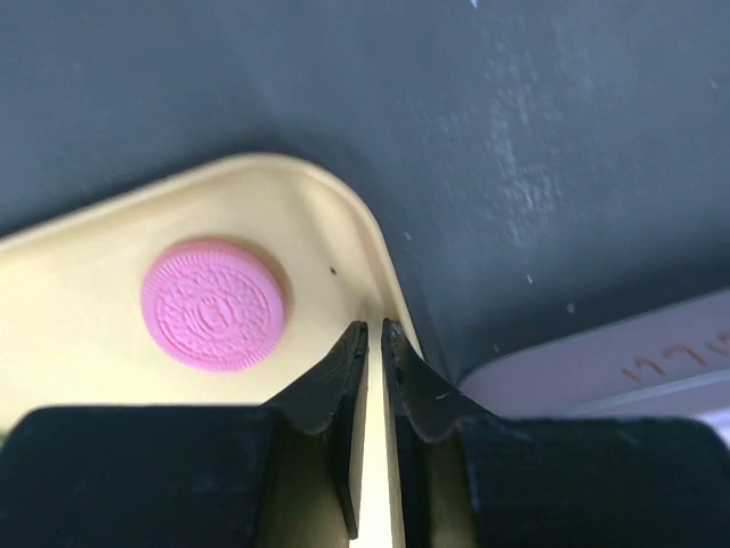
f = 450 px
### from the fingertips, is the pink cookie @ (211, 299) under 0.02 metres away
nope

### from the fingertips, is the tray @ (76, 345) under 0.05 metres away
nope

